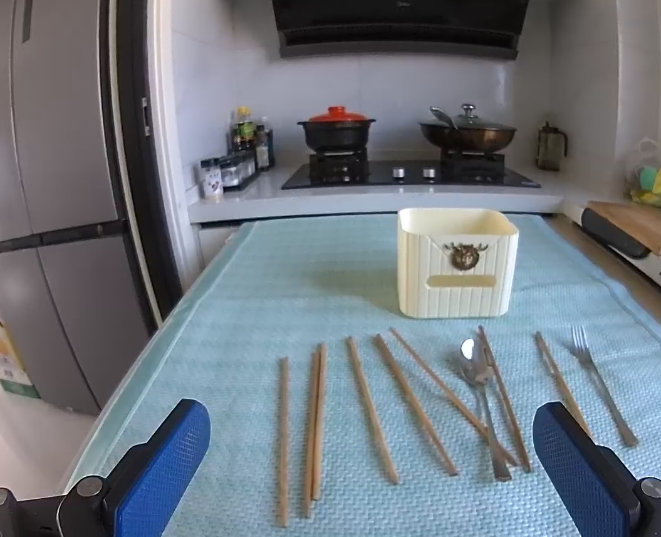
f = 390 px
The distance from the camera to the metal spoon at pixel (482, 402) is 35.8cm.
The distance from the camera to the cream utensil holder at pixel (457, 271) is 48.6cm.
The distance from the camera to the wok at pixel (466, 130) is 101.7cm.
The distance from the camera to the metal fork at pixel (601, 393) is 34.0cm.
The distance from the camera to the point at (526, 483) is 26.2cm.
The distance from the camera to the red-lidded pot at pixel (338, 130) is 111.9cm.
